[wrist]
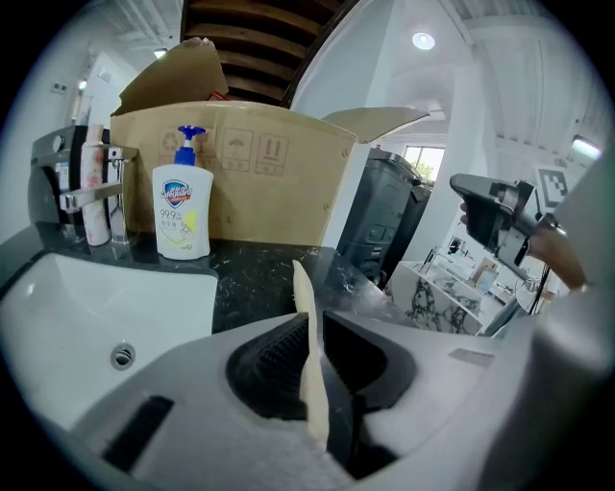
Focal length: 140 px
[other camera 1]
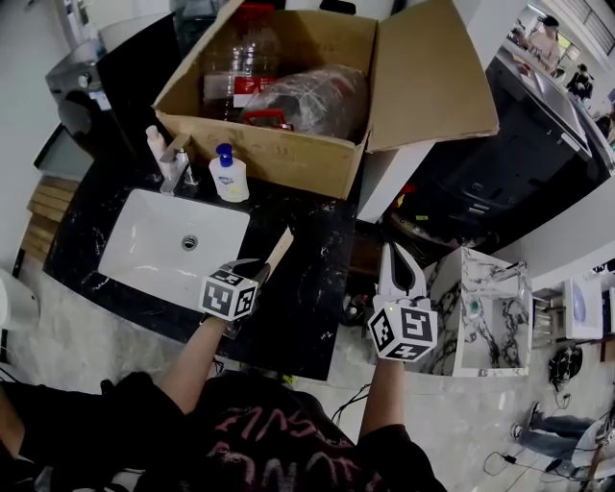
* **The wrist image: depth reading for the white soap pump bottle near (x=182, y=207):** 159 mm
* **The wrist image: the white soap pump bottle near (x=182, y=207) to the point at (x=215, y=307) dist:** 142 mm
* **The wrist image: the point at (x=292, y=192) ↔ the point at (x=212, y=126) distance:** 183 mm
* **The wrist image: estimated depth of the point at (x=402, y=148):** 4907 mm
